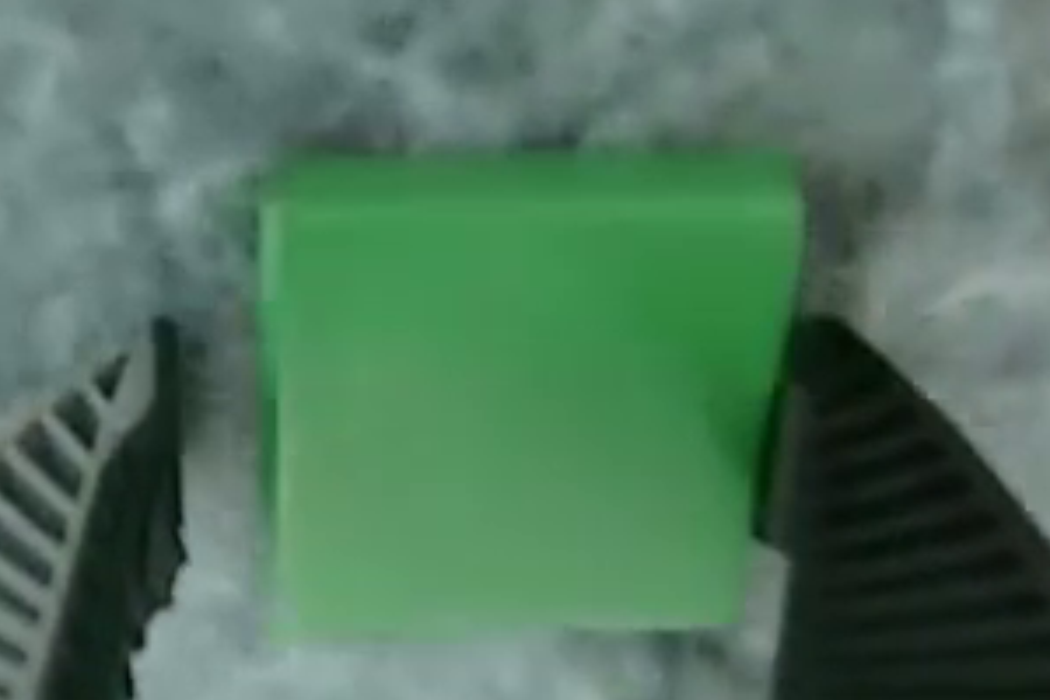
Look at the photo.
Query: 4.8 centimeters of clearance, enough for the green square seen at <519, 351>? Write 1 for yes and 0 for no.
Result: 1
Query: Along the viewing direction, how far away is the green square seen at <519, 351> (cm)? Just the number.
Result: 10.5
